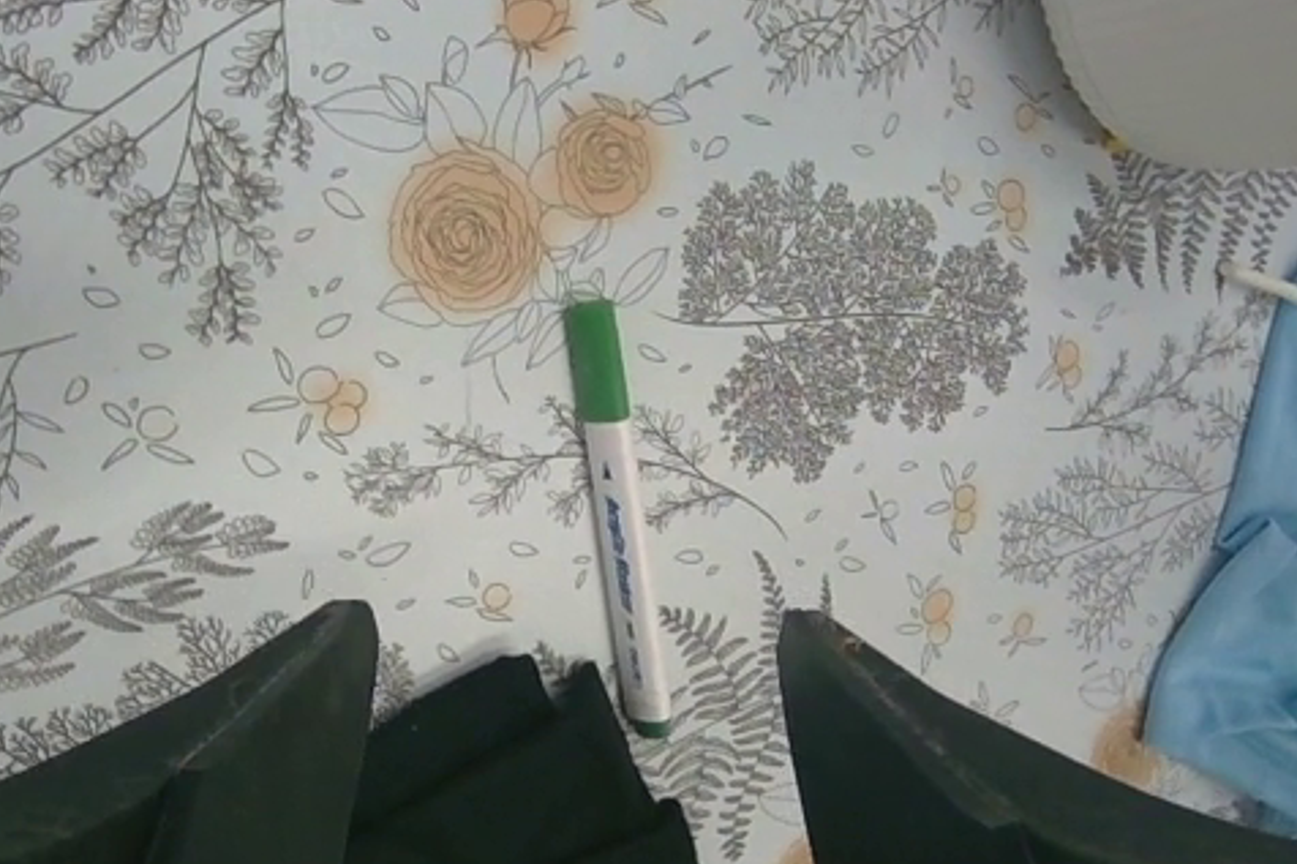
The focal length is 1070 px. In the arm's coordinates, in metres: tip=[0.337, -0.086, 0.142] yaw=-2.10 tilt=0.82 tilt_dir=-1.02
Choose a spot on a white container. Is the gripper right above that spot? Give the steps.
White container: pixel (1254, 12)
Spot straight below the gripper: (347, 494)
Offset right in the image ≈ 0.199 m
Offset up in the image ≈ 0.114 m
Image right, in the arm's axes = (cos(yaw), sin(yaw)) = (cos(-2.10), sin(-2.10)) = (-0.505, -0.863)
Image up, in the arm's axes = (-sin(yaw), cos(yaw)) = (0.863, -0.505)
Move = offset right · image right + offset up · image up = 0.199 · (-0.505, -0.863) + 0.114 · (0.863, -0.505) = (-0.002, -0.229) m
Target = tip + move = (0.337, -0.086) + (-0.002, -0.229) = (0.335, -0.315) m
Length of the move = √((-0.002)² + (-0.229)²) = 0.229 m
Lined up (within 0.02 m)? 0.229 ≥ 0.02, so no
